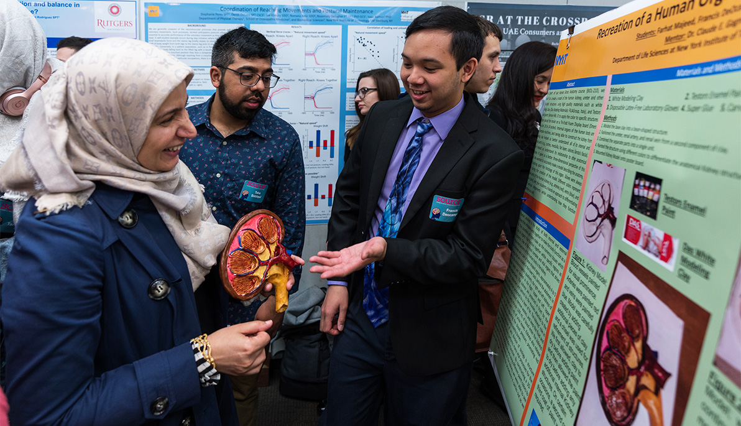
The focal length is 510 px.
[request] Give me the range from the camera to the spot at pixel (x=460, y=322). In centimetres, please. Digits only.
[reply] 115.0
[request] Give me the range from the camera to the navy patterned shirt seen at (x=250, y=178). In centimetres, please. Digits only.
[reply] 141.1
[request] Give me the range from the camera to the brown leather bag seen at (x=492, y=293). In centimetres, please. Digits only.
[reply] 148.5
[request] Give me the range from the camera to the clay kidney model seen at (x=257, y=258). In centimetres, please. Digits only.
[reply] 94.7
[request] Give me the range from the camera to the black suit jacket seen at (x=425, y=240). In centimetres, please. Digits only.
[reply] 106.5
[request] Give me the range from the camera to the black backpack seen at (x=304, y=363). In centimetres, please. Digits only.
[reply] 184.1
